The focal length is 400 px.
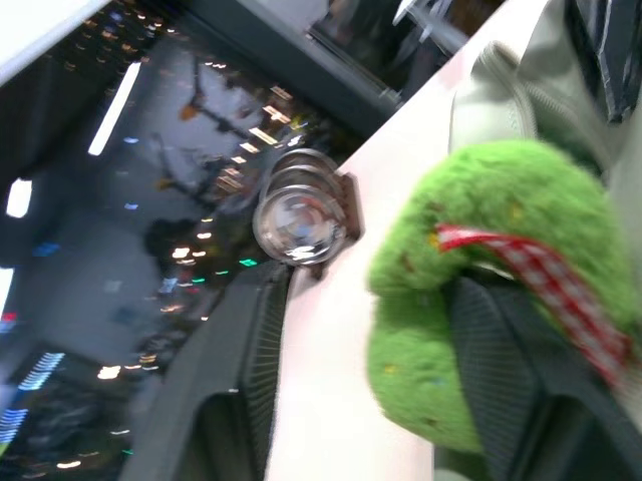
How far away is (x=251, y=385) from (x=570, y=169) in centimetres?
7.1

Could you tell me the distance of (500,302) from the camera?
7.4cm

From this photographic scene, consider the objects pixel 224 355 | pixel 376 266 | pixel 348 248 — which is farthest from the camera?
pixel 348 248

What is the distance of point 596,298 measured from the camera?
7.8cm

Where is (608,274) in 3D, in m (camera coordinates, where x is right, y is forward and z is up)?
(0.057, 0.077, -0.006)

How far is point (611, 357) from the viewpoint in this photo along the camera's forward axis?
7.8 cm

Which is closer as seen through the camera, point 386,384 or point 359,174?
point 386,384

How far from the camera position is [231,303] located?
0.249ft

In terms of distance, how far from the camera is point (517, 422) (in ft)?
0.212

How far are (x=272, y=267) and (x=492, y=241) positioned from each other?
4.7 cm

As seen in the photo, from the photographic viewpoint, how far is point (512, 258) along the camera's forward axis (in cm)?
7.8

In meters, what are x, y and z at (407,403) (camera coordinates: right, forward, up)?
(0.021, 0.093, -0.038)

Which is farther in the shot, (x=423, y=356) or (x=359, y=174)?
(x=359, y=174)

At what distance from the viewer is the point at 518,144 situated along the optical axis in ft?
0.264

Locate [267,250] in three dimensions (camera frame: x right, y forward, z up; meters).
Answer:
(-0.088, 0.658, -0.013)

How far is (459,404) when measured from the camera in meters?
0.088

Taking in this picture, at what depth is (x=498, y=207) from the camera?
0.247ft

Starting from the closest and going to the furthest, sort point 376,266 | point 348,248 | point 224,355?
1. point 224,355
2. point 376,266
3. point 348,248

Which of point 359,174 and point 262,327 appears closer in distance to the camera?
point 262,327

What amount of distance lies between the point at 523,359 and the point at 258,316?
0.149 ft

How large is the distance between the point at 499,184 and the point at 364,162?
649 millimetres

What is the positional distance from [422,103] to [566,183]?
1.975 feet
